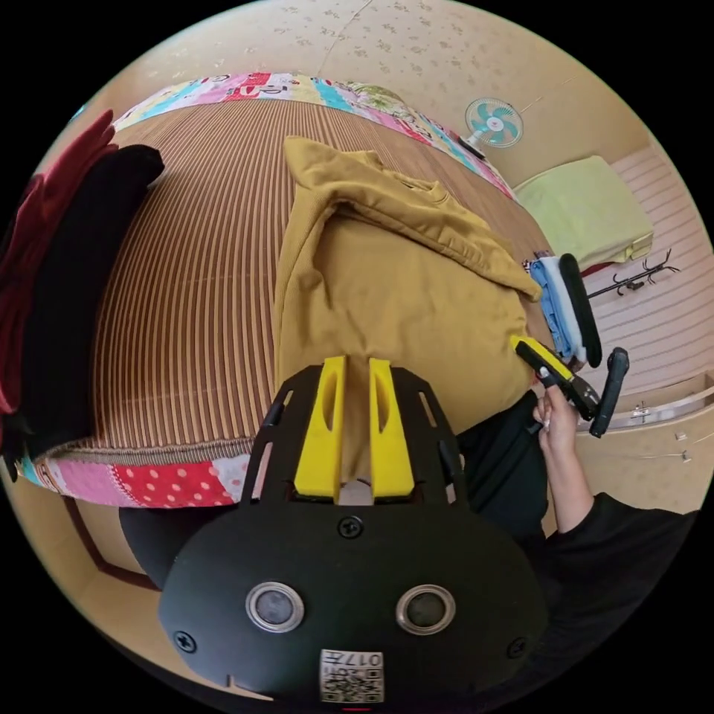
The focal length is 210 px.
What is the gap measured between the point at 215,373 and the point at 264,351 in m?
0.048

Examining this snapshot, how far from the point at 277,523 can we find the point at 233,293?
0.652ft

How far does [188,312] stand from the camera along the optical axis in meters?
0.155

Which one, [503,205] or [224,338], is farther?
[503,205]

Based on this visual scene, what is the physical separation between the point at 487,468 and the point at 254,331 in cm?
51.0

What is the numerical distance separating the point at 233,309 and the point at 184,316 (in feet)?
0.164

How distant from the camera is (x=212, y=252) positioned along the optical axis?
0.570 feet

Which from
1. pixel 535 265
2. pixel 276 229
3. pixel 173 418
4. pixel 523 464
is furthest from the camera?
pixel 535 265

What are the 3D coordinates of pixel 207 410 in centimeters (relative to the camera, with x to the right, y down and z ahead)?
(-12.8, 3.8, 14.6)

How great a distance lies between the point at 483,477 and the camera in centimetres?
38.7

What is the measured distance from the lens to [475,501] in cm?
37.4

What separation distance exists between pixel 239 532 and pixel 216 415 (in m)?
0.138

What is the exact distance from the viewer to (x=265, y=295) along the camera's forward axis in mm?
189

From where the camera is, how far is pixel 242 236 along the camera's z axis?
0.191m

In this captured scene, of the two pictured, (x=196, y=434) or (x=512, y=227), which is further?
(x=512, y=227)

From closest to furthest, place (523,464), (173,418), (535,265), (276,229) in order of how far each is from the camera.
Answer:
1. (173,418)
2. (276,229)
3. (523,464)
4. (535,265)

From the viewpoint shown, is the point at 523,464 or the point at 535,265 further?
the point at 535,265

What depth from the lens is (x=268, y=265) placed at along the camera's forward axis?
0.196m

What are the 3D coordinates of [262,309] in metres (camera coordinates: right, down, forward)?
(-0.092, -0.052, 0.184)

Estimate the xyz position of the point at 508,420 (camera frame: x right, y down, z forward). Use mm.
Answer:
(349, 130, 413)

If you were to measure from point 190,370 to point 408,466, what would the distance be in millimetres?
185

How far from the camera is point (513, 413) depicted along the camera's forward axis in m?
0.416

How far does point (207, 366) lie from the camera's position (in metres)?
0.154
